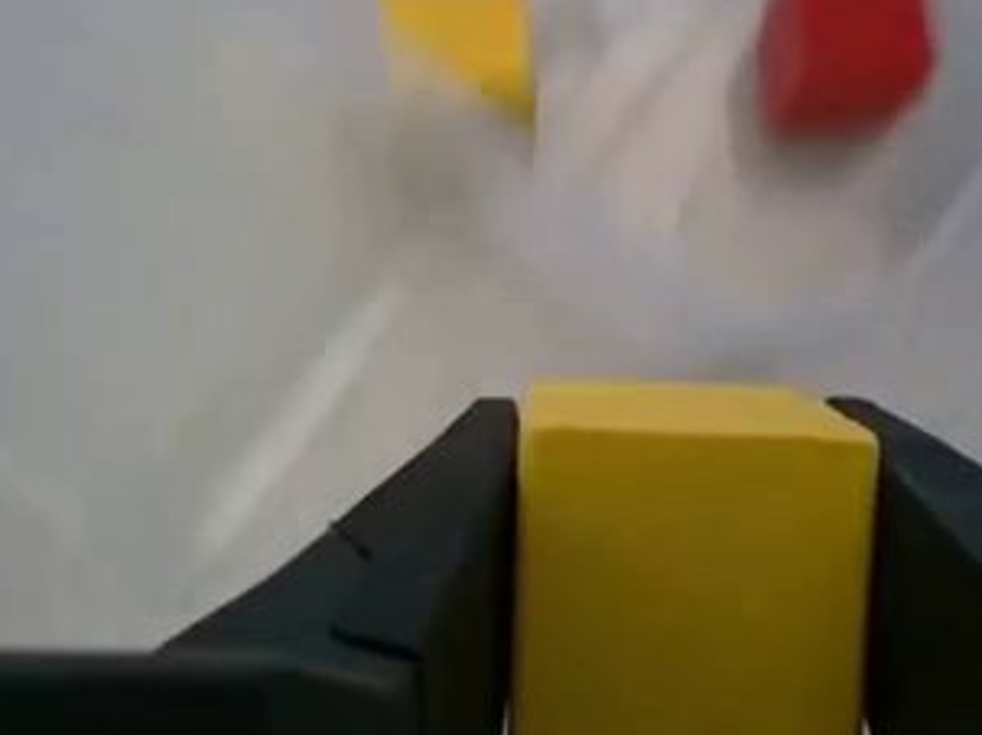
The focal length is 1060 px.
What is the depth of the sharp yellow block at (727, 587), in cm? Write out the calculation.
Real span ≈ 2.8 cm
Edges: (518, 579), (869, 594)
Span in the image = √((869 - 518)² + (594 - 579)²) = 351 px
Distance from the camera = focal length · real span / span in the image = 1060 · 2.8 / 351 = 8.5 cm
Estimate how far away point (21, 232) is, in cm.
23.8
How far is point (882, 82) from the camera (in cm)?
22.1
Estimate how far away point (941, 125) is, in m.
0.256
